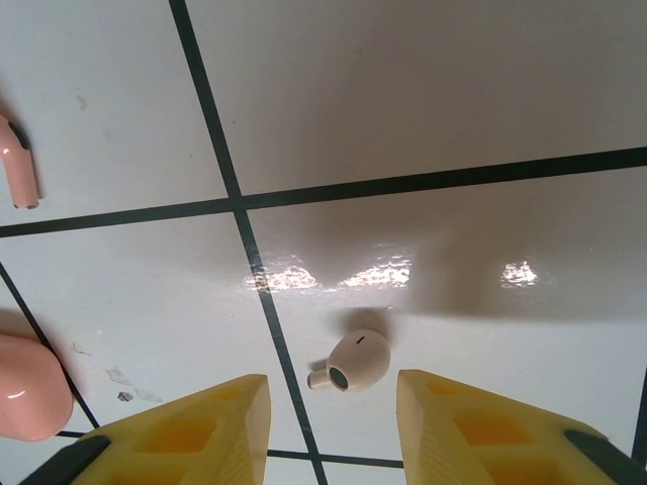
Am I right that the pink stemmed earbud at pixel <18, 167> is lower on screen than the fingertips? No
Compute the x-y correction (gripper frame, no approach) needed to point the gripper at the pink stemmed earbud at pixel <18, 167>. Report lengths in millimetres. 89 to the left, then 42 up
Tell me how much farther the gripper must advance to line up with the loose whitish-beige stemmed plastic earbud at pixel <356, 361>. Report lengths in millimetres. 14
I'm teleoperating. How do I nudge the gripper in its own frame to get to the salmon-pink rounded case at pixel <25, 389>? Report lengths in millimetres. 109 to the left, then 37 down, then 36 forward
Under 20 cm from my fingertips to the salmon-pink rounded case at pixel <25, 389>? Yes
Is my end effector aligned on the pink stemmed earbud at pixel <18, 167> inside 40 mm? No
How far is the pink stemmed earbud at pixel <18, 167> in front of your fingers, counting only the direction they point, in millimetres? 43
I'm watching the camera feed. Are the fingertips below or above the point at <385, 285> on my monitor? Below
